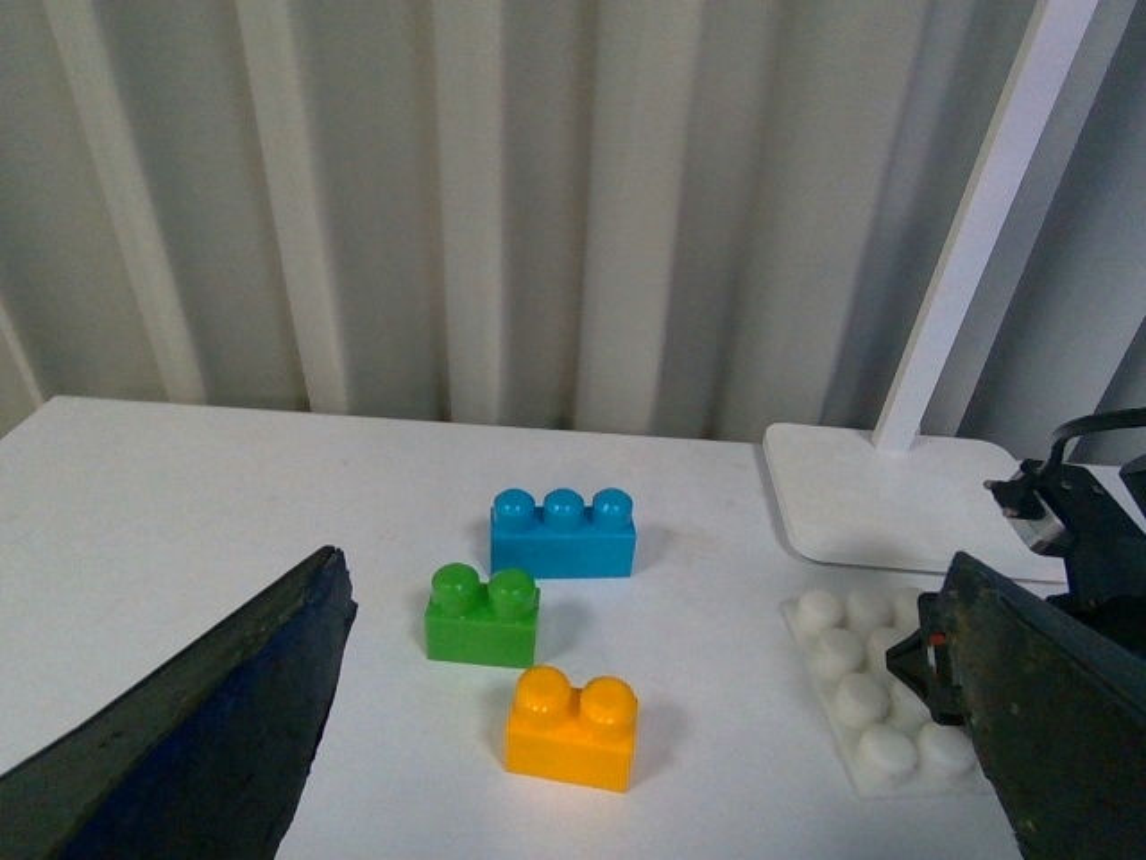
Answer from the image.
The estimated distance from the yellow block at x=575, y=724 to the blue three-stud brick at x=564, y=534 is 142 mm.
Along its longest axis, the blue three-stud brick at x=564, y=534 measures 97 mm.
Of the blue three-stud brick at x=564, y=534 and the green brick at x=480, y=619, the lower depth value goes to the green brick.
